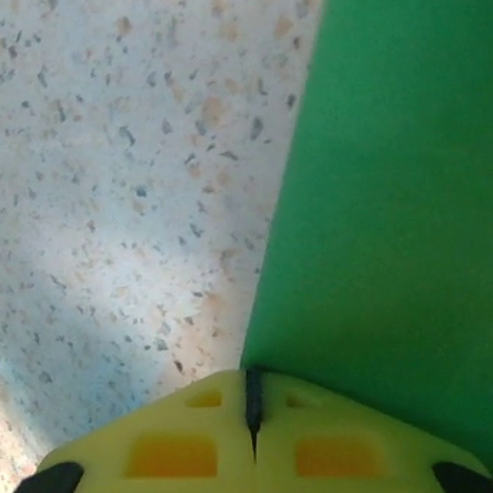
Question: Measure how far the green sheet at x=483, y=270 is from the gripper's fingertips. Roughly is fine.
Answer: 5 centimeters.

